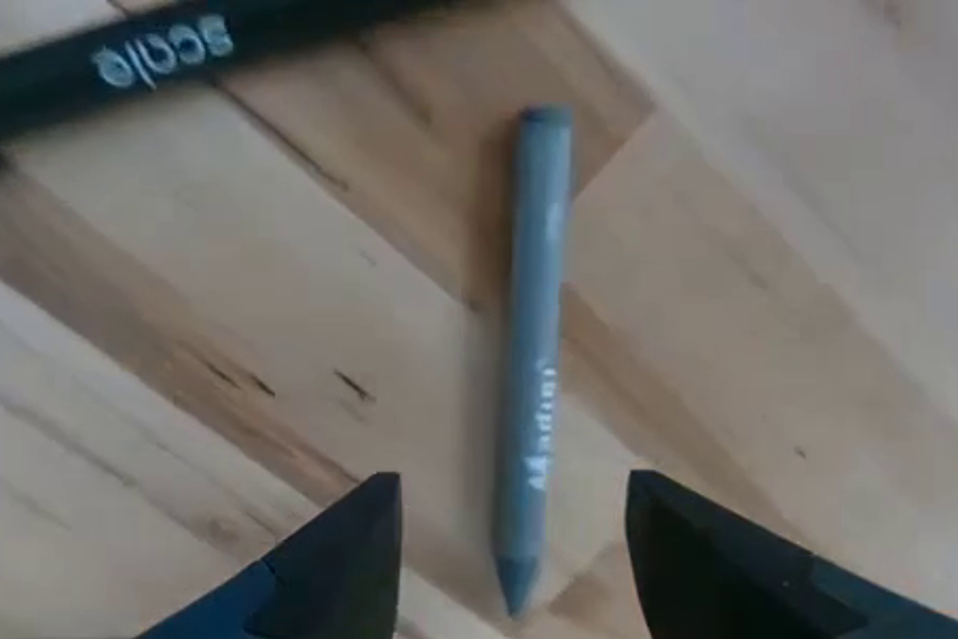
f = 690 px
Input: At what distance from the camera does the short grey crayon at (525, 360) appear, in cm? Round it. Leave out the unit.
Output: 11
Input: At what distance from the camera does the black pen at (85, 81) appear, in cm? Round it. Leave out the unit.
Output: 9
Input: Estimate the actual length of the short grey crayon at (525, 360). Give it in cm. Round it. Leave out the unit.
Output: 9
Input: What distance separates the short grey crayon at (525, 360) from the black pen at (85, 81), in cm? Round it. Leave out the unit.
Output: 8
